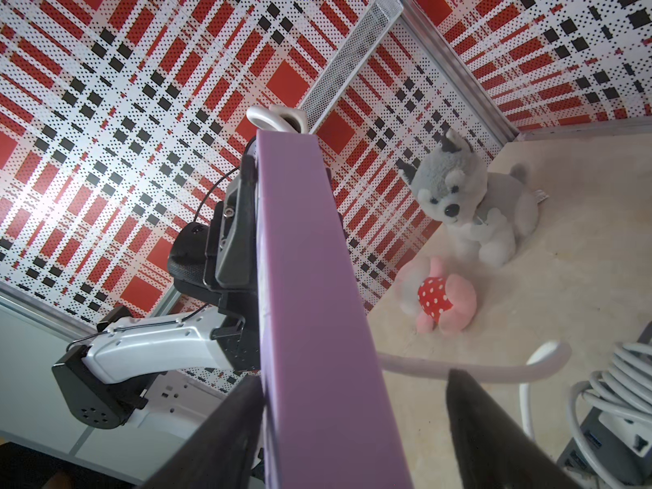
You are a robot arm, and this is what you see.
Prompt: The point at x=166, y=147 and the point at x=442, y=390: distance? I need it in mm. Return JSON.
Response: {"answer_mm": 705}

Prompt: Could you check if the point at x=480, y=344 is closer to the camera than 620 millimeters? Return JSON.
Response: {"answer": true}

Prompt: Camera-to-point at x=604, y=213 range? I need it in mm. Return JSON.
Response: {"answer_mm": 347}

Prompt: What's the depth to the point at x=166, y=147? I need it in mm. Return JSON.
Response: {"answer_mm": 637}

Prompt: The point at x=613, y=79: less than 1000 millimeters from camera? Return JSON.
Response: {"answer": true}

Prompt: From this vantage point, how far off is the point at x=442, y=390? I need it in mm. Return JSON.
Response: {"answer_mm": 412}

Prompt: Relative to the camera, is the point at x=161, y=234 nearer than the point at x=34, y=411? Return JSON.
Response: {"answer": true}

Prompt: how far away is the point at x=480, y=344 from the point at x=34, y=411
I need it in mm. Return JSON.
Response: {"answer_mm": 1104}

